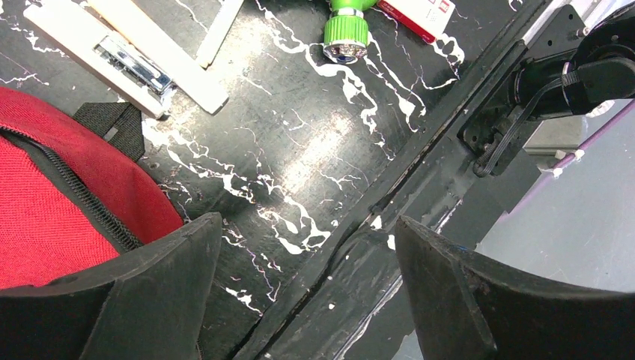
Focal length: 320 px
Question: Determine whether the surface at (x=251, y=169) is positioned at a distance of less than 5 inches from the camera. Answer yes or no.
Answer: No

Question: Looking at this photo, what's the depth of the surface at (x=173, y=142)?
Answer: About 27.1 centimeters.

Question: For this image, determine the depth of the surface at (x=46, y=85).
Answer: That's 24.3 centimeters.

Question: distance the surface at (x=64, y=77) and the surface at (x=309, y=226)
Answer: My estimate is 23.3 centimeters.

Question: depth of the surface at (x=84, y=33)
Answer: It's roughly 22.5 centimeters from the lens.

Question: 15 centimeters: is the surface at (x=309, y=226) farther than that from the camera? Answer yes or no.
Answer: Yes

